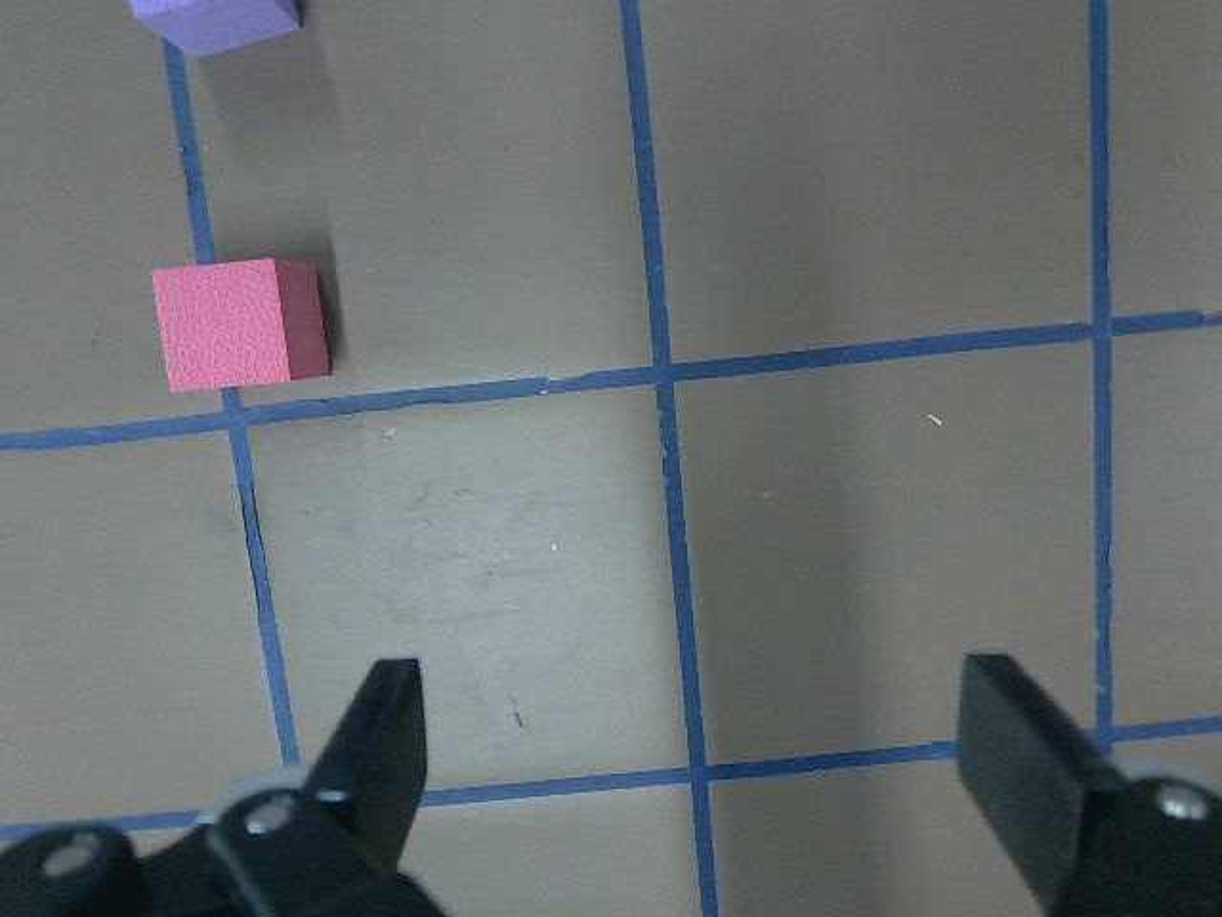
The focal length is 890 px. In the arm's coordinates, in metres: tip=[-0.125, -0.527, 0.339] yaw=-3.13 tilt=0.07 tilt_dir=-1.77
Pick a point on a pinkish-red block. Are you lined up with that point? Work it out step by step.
Pinkish-red block: pixel (239, 319)
Where the gripper would land: (653, 438)
Offset right in the picture ≈ -0.200 m
Offset up in the picture ≈ 0.067 m
Picture right, in the arm's axes = (cos(yaw), sin(yaw)) = (cos(-3.13), sin(-3.13)) = (-1.000, -0.012)
Picture up, in the arm's axes = (-sin(yaw), cos(yaw)) = (0.012, -1.000)
Move = offset right × picture right + offset up × picture up = -0.200 × (-1.000, -0.012) + 0.067 × (0.012, -1.000) = (0.201, -0.065) m
Target = tip + move = (-0.125, -0.527) + (0.201, -0.065) = (0.076, -0.592) m
Length of the move = √(0.201² + (-0.065)²) = 0.211 m
Lined up (within 0.02 m)? 0.211 ≥ 0.02, so no
